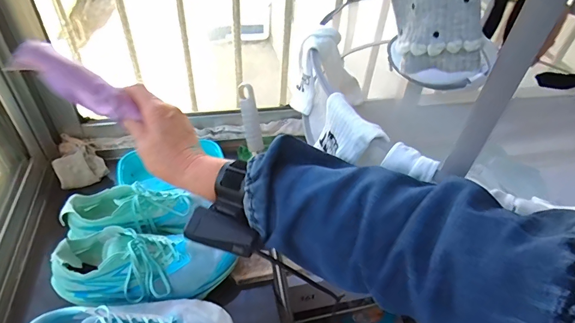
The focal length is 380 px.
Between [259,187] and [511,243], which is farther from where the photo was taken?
[259,187]

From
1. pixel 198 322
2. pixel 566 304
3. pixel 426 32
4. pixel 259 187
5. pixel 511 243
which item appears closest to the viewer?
pixel 566 304

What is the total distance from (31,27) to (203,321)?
23.16 inches

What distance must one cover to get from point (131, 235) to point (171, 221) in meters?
0.091

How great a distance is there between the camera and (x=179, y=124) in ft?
1.394

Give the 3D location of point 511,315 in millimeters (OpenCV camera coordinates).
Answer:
(126, 86, 211)

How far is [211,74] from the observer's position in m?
0.977

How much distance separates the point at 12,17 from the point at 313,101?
1.790ft

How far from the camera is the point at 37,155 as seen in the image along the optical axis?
76.2 cm

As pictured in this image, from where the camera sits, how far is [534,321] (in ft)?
0.655

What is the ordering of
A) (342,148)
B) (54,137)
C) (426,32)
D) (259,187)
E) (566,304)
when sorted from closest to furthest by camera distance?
(566,304) < (426,32) < (259,187) < (342,148) < (54,137)

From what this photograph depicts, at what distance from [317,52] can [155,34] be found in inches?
21.28

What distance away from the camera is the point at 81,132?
2.783 feet

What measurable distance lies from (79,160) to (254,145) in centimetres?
42.9

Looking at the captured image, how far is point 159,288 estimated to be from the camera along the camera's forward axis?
57.7cm

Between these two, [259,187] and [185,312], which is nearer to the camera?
[259,187]

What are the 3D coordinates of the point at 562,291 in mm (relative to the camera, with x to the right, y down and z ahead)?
(139, 65, 189)

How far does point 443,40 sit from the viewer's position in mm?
257

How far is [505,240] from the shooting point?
0.221 meters

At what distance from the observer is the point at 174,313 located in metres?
0.536

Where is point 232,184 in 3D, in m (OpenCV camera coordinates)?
(-0.055, 0.023, 0.375)

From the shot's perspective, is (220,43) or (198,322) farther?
(220,43)

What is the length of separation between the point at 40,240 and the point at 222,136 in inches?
18.74
